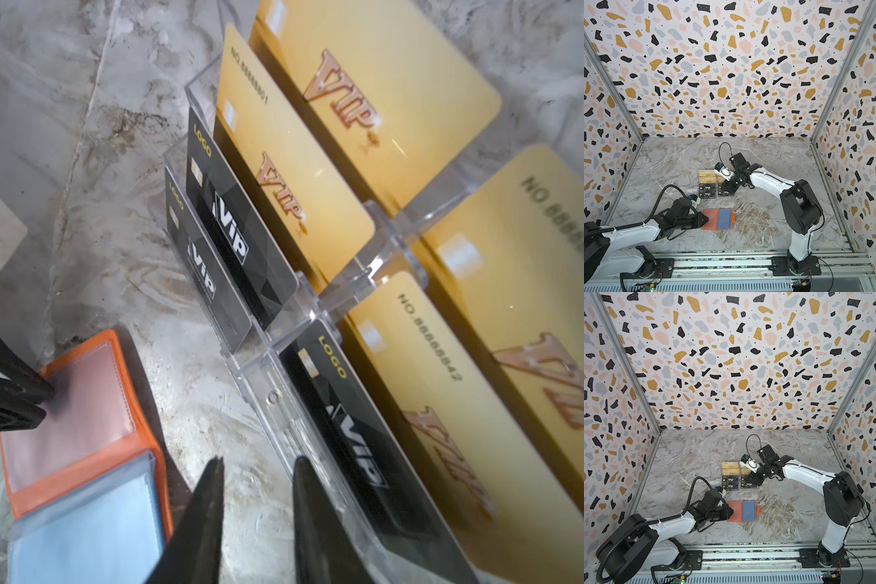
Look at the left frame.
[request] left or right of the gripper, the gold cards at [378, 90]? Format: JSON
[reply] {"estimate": "right"}
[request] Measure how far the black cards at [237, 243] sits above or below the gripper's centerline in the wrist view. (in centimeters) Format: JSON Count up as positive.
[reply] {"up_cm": 3.9}
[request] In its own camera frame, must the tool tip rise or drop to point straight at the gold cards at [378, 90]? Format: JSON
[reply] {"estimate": "up"}
